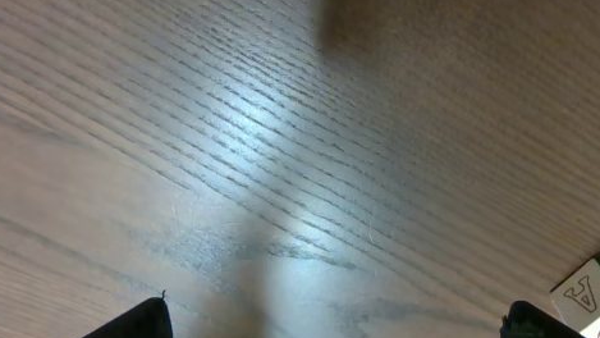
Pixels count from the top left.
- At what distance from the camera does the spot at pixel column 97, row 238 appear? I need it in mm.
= 226
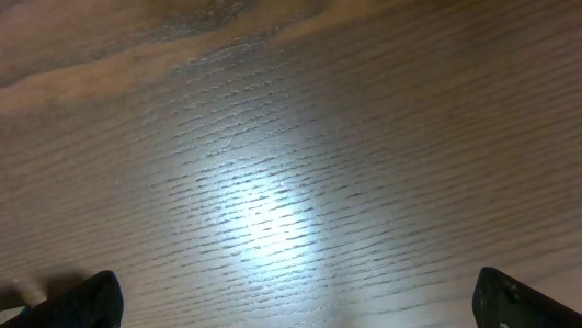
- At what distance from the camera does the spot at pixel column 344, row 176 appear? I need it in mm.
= 174
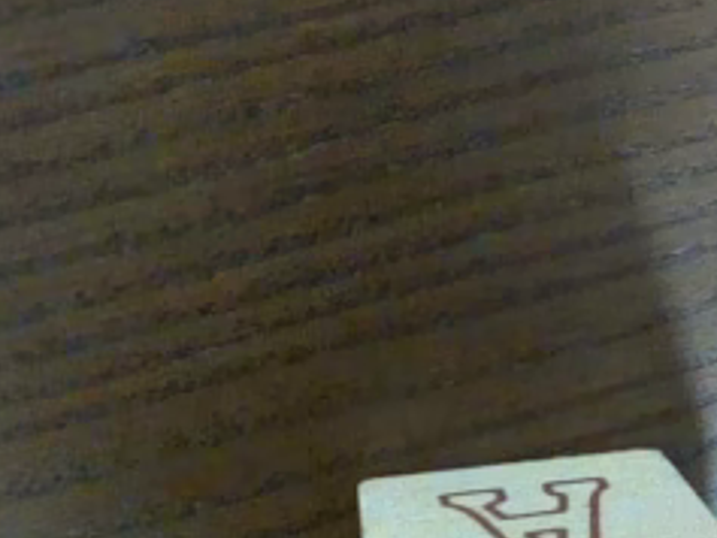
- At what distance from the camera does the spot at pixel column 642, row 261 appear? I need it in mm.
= 92
